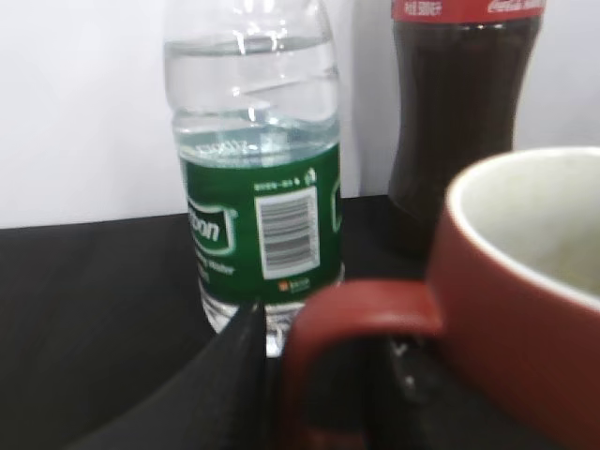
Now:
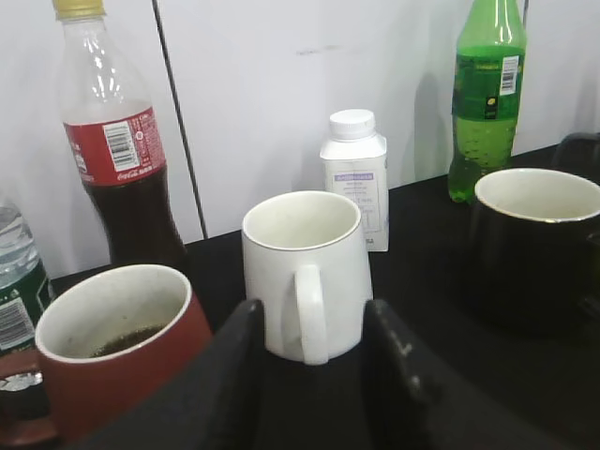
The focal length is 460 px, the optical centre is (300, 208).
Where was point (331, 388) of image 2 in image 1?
out of view
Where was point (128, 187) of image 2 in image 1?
[494, 33]
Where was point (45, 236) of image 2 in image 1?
hidden
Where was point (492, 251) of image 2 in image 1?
out of view
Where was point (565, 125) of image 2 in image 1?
out of view
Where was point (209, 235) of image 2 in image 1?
hidden
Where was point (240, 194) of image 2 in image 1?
[557, 123]
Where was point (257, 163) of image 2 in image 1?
[599, 76]
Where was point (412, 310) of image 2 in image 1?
out of view
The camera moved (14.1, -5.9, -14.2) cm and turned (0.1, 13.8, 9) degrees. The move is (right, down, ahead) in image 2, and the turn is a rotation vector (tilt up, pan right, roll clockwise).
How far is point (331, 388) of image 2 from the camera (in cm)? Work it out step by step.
Same point in image 1: out of view, so can't triangulate
Estimated depth ≈ 28.2 cm
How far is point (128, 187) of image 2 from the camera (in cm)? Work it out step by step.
Same point in image 1: (494, 33)
Lens distortion: small
Without the rotation = (494, 33) rotated by (-0.1, -13.8, -9) degrees = (347, 26)
Disparity in x = 347 - 128 = 219 px
Pixels from centre = 347 - 300 = 47 px
Depth = (focal length × move right - pixels from centre × move ahead) / disparity = (460 × 14.1 - 47 × (-14.2)) / 219 = (6486 - (-667.4)) / 219 = 7153.4 / 219 = 32.7 cm
